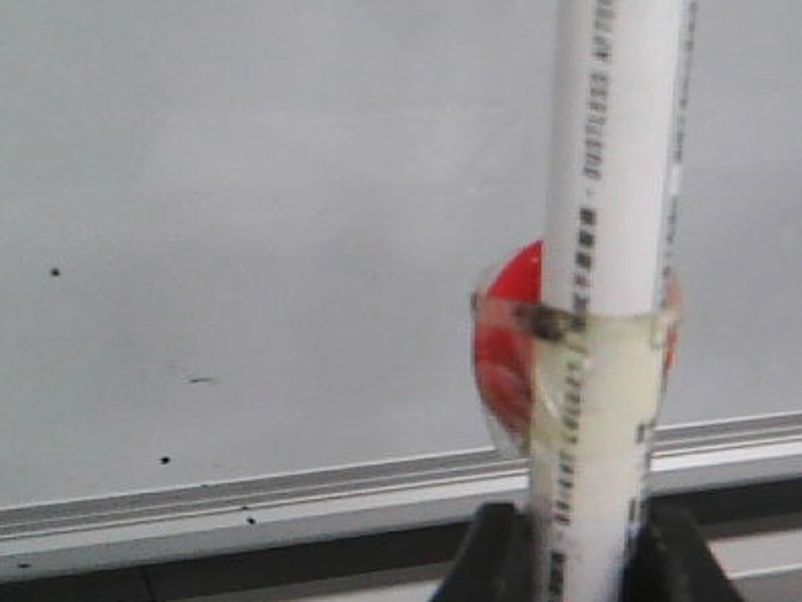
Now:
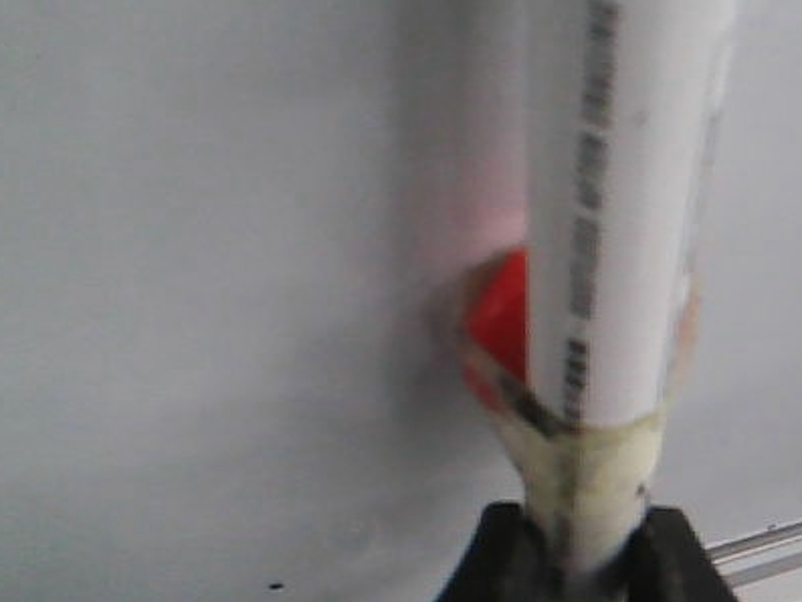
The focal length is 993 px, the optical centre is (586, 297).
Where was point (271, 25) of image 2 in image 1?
out of view
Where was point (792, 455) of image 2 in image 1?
out of view
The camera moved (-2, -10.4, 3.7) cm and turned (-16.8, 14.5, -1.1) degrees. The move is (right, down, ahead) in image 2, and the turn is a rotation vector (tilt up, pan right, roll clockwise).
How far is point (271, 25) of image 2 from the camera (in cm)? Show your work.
In image 1: out of view, so can't triangulate
Estimated depth ~ 8.2 cm
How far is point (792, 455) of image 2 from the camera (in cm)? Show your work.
In image 1: out of view, so can't triangulate
Estimated depth ~ 19.7 cm
